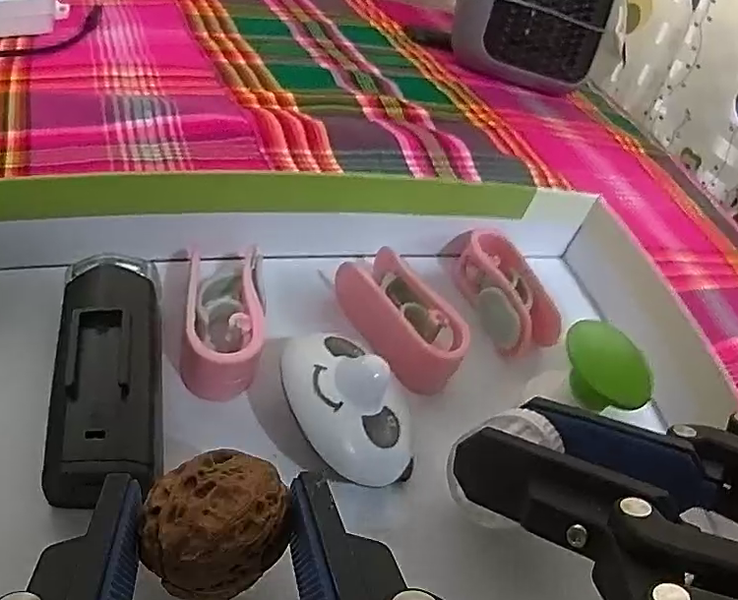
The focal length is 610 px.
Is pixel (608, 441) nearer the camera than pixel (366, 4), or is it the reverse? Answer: Pixel (608, 441)
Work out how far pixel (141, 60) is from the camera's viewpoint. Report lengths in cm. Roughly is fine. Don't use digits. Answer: Twenty-nine centimetres
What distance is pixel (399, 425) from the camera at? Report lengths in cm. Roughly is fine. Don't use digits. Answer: Fifteen centimetres
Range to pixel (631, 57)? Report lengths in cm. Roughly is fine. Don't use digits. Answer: Sixty-five centimetres
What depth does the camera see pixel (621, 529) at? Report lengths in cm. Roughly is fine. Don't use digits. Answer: Ten centimetres
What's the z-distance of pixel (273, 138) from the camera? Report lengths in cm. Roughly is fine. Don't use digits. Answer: Twenty-six centimetres
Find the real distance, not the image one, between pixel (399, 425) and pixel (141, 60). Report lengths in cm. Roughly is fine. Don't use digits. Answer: Twenty-five centimetres
